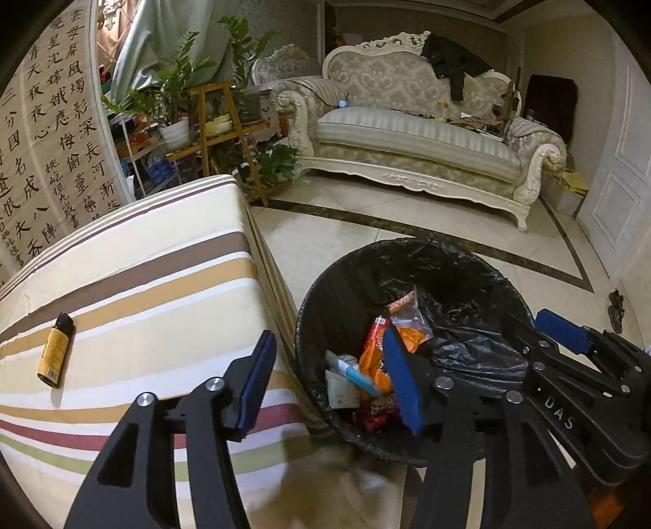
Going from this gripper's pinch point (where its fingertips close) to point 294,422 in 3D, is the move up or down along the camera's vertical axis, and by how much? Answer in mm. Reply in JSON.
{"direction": "down", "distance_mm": 42}

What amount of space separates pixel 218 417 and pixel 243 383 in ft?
0.057

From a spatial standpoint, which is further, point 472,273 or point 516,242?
point 516,242

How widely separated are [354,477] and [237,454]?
0.324 ft

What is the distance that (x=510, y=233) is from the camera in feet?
4.099

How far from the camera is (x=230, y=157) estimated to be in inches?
46.79

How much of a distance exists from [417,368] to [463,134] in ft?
4.924

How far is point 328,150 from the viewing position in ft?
4.661

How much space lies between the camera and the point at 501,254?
1126mm

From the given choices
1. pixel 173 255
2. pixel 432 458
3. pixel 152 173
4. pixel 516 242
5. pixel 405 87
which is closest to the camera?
pixel 432 458

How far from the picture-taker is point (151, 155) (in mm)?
1001

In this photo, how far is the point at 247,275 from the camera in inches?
7.17

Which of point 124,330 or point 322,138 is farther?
point 322,138

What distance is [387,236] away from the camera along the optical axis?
1.221 metres

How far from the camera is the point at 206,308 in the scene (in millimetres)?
160

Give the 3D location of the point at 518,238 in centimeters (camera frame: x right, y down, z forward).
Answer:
(118.7, -22.1, 122.0)

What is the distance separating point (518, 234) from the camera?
4.092ft

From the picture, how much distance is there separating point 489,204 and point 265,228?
134.0cm

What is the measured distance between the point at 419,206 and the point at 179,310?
4.829 feet

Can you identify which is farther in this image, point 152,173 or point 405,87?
point 405,87

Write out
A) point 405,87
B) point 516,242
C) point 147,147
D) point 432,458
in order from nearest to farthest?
1. point 432,458
2. point 147,147
3. point 516,242
4. point 405,87

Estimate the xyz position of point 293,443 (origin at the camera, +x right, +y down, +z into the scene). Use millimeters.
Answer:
(-18, 84, 102)

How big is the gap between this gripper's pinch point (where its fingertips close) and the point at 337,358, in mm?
158

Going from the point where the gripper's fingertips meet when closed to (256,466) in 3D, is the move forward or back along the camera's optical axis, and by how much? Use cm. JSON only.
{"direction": "back", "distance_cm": 3.9}

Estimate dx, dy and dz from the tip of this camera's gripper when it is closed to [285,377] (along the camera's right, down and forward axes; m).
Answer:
(-0.024, 0.024, 0.001)

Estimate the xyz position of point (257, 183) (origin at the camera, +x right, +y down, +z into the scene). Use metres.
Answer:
(-0.404, -0.513, 1.314)

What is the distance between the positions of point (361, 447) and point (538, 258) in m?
1.574
